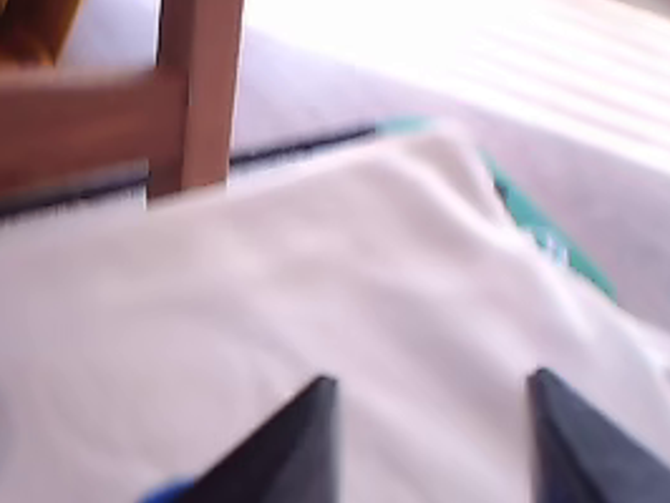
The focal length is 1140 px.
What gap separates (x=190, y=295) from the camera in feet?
1.428

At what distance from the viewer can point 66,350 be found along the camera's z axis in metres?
0.401

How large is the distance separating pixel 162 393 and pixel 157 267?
2.44 inches

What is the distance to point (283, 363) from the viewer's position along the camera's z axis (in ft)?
1.387

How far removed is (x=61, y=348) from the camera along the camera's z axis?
1.315 ft

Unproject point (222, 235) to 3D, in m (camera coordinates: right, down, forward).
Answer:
(-0.045, -0.007, 0.465)

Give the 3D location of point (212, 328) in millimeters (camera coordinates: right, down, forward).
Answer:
(-45, 28, 426)

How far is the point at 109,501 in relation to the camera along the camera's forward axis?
0.362m

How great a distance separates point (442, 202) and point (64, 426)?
202 millimetres

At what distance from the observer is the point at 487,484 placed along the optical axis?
0.404 m

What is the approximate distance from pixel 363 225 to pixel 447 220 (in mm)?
39

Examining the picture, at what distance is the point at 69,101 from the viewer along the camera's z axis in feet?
1.685

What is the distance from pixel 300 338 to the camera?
433 mm

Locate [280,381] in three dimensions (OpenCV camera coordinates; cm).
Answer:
(-1.9, 4.6, 41.5)

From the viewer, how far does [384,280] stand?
1.530 ft
